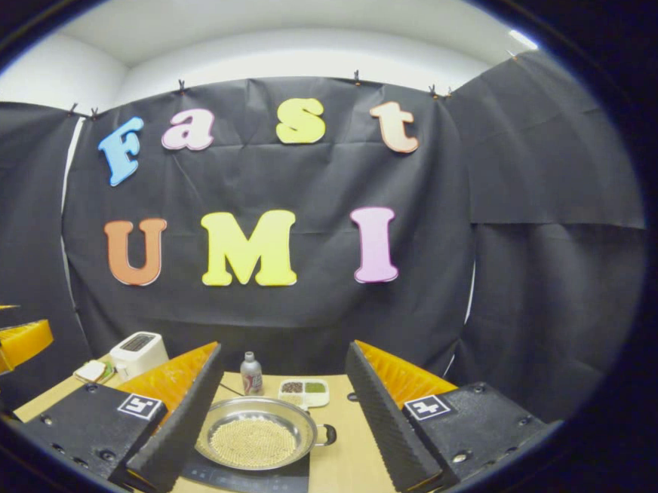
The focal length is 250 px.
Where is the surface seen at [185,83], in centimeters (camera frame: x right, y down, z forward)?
(-68.1, -100.2, 81.7)

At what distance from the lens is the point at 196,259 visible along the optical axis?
814mm

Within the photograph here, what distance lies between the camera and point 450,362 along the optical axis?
36.89 inches

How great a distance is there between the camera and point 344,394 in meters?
0.657

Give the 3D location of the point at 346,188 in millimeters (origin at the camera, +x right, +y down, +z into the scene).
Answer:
(72, -248, 895)

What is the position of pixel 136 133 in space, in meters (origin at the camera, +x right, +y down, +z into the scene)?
(-0.885, -0.649, 0.768)

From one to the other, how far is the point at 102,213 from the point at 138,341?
0.695 meters

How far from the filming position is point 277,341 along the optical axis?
0.853 meters

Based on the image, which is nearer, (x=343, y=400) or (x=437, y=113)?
(x=343, y=400)

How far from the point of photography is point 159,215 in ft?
2.605

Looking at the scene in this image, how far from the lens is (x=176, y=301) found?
0.795 meters

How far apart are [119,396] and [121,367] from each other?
77.3cm

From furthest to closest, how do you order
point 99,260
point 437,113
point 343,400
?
1. point 437,113
2. point 99,260
3. point 343,400

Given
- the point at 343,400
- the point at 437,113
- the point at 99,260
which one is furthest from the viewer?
the point at 437,113

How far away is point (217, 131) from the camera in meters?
0.836

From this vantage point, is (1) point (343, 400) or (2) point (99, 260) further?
(2) point (99, 260)

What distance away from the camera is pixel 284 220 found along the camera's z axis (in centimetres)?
87.3

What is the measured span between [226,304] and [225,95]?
1054mm

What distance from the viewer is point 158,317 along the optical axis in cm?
77.8

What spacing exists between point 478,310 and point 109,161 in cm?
186.1

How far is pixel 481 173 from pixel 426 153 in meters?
0.260

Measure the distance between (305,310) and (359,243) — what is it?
339 millimetres

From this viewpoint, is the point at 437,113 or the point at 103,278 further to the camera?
the point at 437,113
